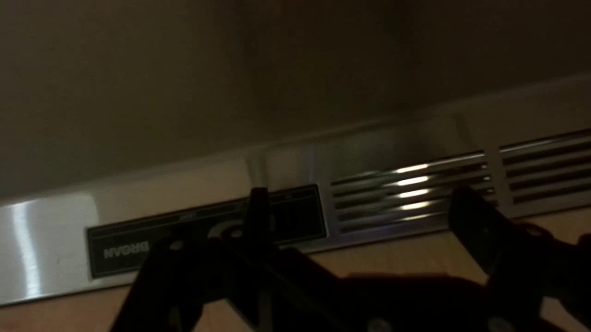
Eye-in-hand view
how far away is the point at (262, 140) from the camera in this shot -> The depth of the point at (262, 140) is 18.8 cm.
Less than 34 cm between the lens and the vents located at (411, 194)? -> Yes.
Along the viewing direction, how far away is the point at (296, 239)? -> The point at (296, 239) sits 18.7 cm from the camera.
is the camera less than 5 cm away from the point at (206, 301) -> No.
